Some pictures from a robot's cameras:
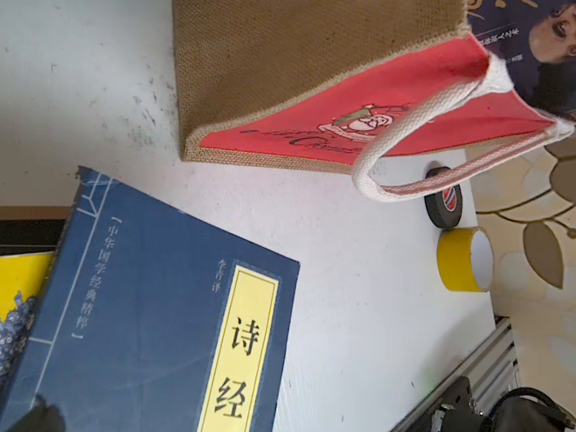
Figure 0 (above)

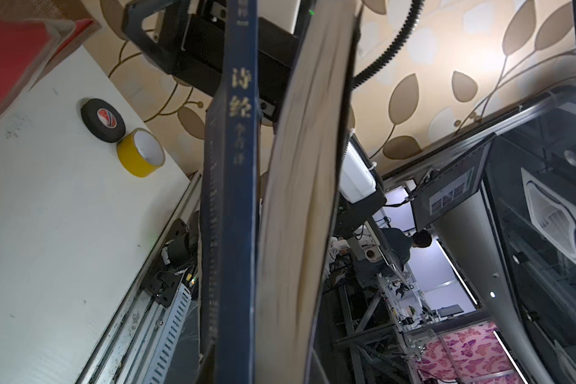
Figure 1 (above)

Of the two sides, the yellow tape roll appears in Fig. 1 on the left.
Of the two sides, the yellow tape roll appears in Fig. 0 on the right.
